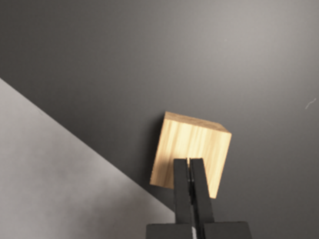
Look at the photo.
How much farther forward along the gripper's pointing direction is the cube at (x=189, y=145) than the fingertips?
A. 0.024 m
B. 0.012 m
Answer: A.
